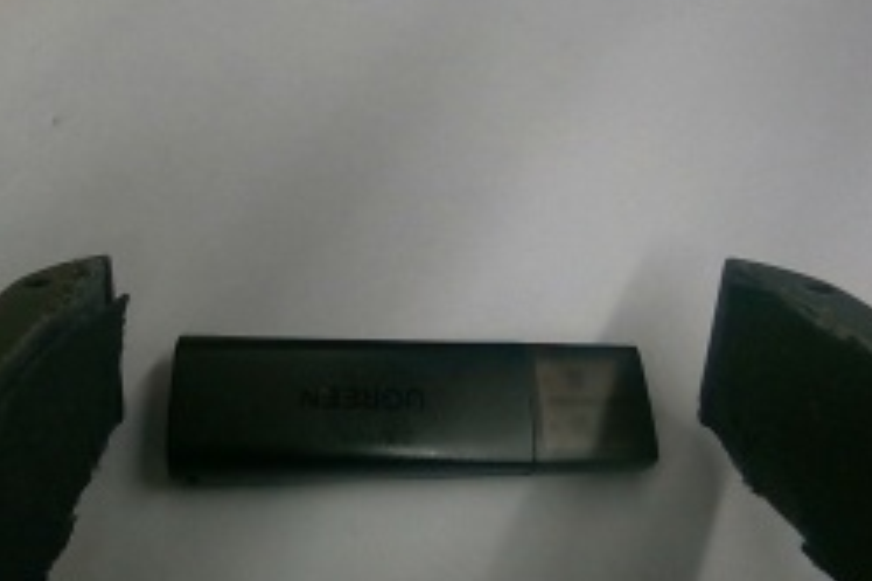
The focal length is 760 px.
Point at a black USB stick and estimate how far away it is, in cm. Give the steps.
Position in the image: (292, 407)
Endpoints: (169, 409), (649, 409)
Span in pixels = 649 - 169 = 480 px
Actual span ≈ 6.2 cm
Depth = focal length · actual span / span in pixels = 760 · 6.2 / 480 = 9.8 cm
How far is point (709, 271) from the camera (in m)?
0.119
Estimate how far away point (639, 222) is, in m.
0.122
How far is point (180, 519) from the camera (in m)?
0.100
